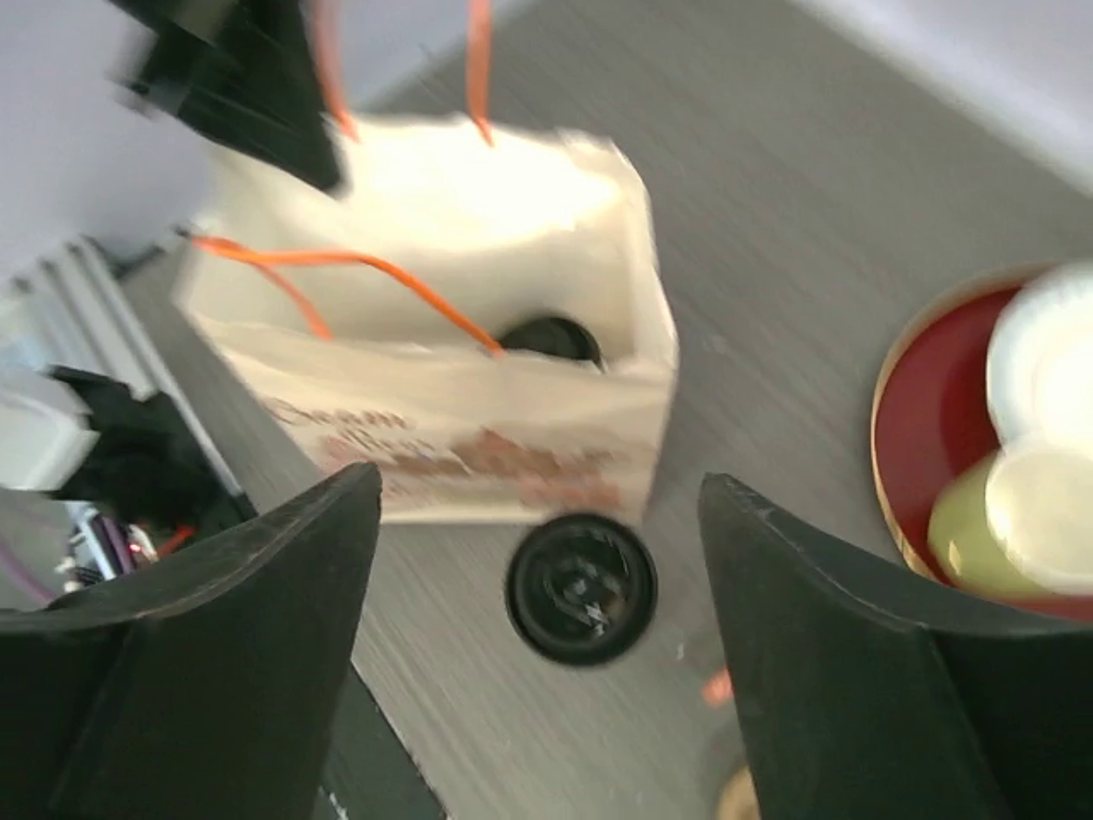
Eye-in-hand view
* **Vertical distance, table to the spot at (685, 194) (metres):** 0.00
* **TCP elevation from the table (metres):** 0.36
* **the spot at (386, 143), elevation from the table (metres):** 0.25
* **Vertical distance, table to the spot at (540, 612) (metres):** 0.12
